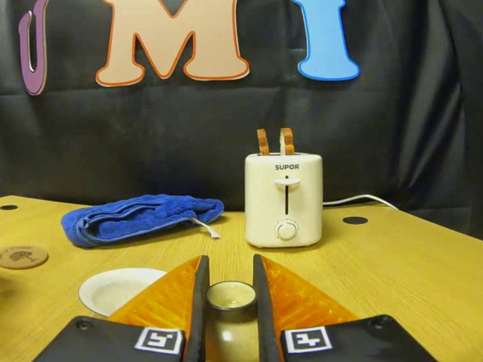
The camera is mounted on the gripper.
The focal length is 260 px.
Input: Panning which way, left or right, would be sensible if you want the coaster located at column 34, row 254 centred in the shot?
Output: left
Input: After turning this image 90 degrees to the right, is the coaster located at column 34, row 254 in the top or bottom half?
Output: top
